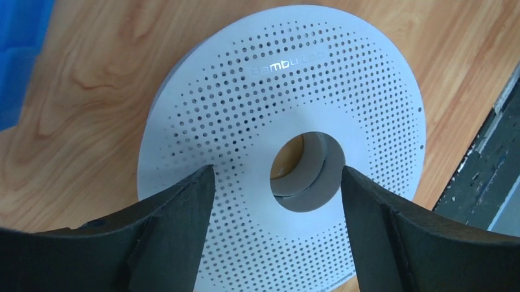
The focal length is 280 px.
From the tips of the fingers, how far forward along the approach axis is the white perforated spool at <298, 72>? The white perforated spool at <298, 72> lies ahead of the gripper tips, along the gripper axis, by 5.1 centimeters.
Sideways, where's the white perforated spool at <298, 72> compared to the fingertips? Seen from the wrist camera, the white perforated spool at <298, 72> is offset from the fingertips by 1.2 centimeters to the right.
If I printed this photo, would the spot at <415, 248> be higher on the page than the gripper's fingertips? No.
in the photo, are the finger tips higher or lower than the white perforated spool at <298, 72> The finger tips are lower in the photo.
